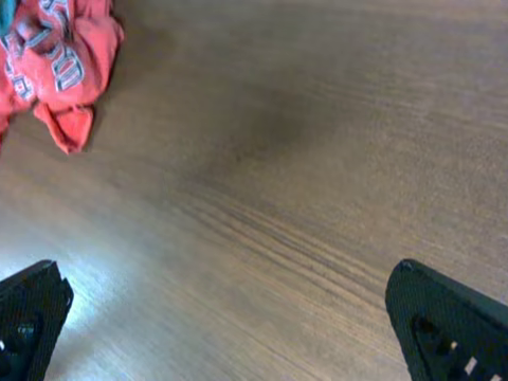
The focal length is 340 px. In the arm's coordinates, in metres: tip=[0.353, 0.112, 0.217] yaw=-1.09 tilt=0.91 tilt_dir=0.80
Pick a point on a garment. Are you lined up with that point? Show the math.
Garment: pixel (44, 67)
Spot straight below the gripper: (328, 333)
Error right in the image ≈ -0.272 m
Error up in the image ≈ 0.278 m
Image right, in the arm's axes = (cos(yaw), sin(yaw)) = (cos(-1.09), sin(-1.09)) = (0.462, -0.887)
Image up, in the arm's axes = (-sin(yaw), cos(yaw)) = (0.887, 0.462)
Move = error right × image right + error up × image up = -0.272 × (0.462, -0.887) + 0.278 × (0.887, 0.462) = (0.121, 0.370) m
New position = tip + move = (0.353, 0.112) + (0.121, 0.370) = (0.474, 0.482) m
Distance to move = √(0.121² + 0.370²) = 0.389 m
Lined up (within 0.02 m)? 0.389 ≥ 0.02, so no
